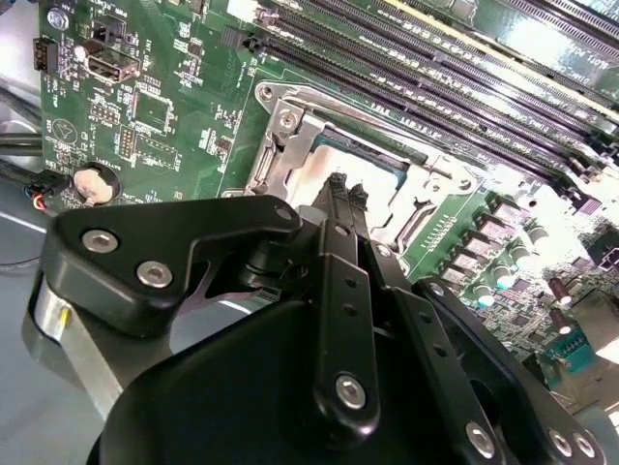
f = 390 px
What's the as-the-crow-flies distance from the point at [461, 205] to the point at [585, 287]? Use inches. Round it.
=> 3 inches
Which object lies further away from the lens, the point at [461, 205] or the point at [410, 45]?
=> The point at [461, 205]
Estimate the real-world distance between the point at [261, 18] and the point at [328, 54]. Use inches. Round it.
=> 1 inch
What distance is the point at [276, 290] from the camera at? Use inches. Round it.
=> 4 inches
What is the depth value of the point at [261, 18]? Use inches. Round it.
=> 5 inches
